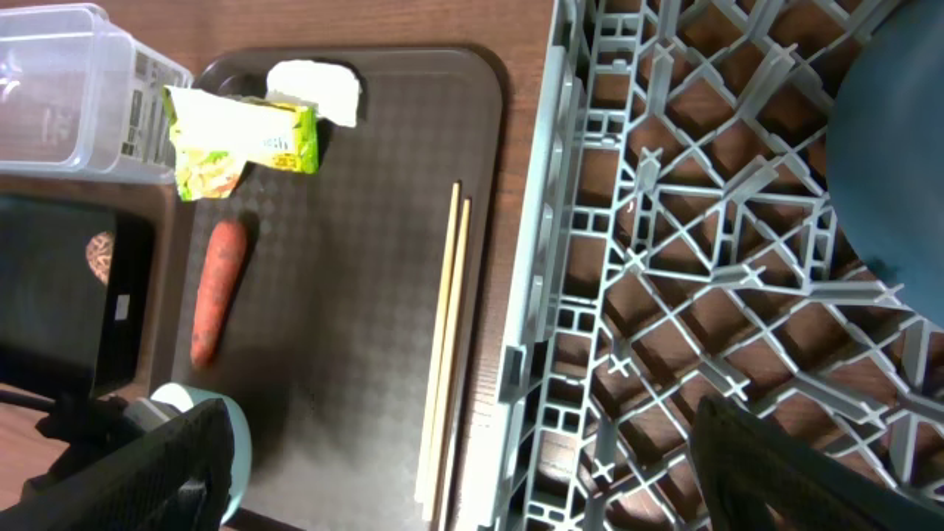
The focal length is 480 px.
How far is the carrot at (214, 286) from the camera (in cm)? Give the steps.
Actual size: about 13.0 cm
Edge pixels: (192, 357), (236, 220)
Apparent size = sqrt((236 - 192)^2 + (357 - 220)^2) = 144 px
Depth = focal length * actual size / apparent size = 480 * 13.0 / 144 = 43.3 cm
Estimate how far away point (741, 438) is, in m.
0.077
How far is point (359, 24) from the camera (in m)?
0.406
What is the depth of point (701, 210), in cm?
30.4
